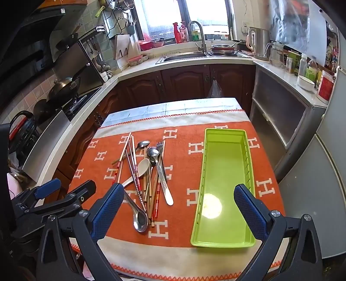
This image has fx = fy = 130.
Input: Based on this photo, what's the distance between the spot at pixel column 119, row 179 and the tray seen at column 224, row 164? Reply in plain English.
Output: 30.1 centimetres or so.
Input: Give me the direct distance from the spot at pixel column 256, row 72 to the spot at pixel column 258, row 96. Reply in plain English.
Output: I get 19.9 centimetres.
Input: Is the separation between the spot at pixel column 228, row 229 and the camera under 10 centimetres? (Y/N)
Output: N
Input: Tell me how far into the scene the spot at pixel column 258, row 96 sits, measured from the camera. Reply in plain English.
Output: 85.3 centimetres, roughly.
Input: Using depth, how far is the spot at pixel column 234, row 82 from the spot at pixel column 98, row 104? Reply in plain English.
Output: approx 100.5 centimetres
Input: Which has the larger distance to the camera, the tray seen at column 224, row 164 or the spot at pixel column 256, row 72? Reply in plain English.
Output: The spot at pixel column 256, row 72 is deeper.
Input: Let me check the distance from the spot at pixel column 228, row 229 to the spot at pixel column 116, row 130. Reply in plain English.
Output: It comes to 53.9 centimetres.
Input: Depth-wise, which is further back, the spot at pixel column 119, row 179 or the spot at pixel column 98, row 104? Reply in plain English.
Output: The farther one is the spot at pixel column 98, row 104.
